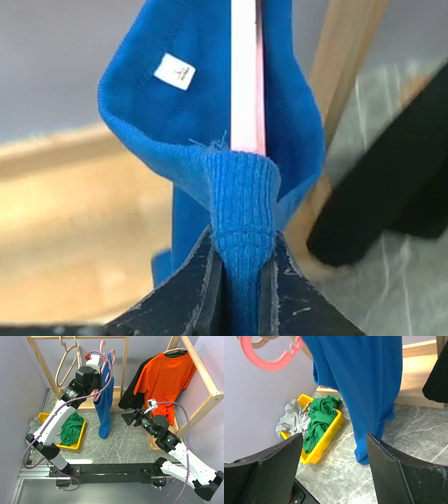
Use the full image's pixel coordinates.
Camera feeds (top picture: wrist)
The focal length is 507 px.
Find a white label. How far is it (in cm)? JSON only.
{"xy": [173, 70], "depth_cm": 21.0}
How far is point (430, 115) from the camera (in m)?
0.41
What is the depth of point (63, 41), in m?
0.54
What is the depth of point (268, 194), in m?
0.12
